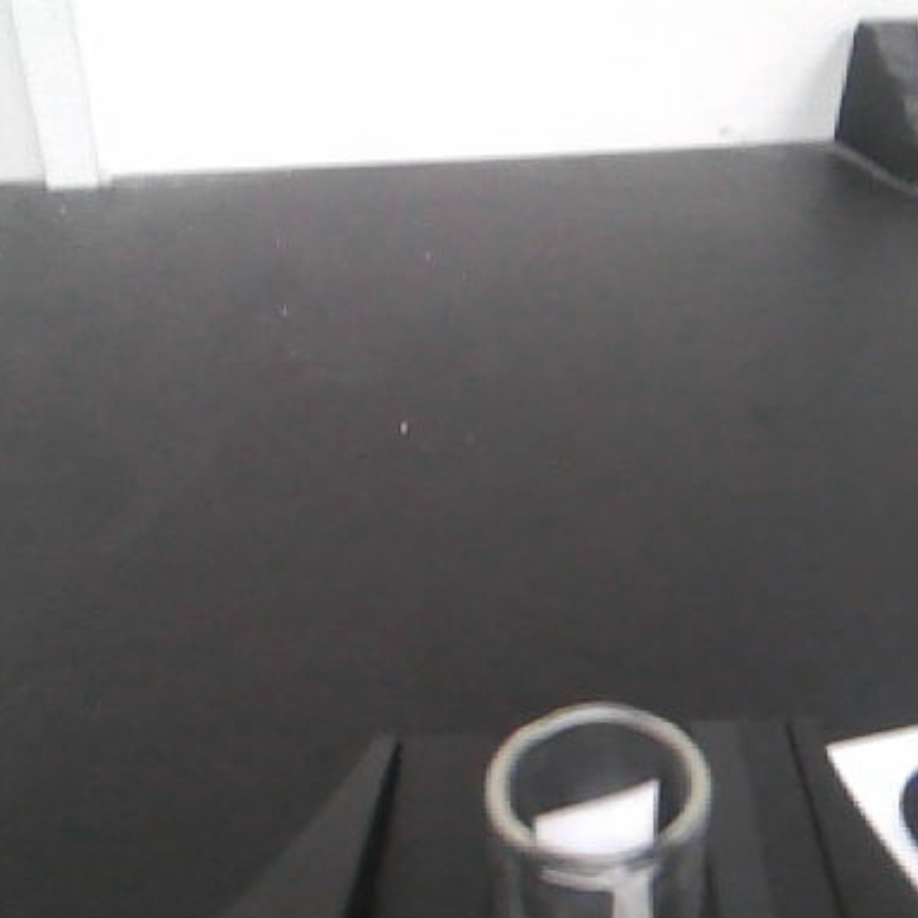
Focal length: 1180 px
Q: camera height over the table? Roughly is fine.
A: ~215 millimeters
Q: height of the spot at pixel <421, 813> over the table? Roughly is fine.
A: ~136 millimeters
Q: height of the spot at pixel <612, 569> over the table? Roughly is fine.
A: ~0 millimeters
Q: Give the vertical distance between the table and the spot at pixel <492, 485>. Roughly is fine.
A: ~0 millimeters
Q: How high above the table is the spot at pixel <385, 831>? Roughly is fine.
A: ~136 millimeters
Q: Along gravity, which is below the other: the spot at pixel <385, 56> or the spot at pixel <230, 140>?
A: the spot at pixel <230, 140>
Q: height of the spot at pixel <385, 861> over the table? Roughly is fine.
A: ~137 millimeters
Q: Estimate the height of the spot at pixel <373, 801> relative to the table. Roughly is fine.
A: ~136 millimeters
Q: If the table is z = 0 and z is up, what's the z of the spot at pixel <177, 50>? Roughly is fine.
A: ~60 millimeters
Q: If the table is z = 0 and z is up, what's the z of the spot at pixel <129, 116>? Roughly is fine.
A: ~30 millimeters
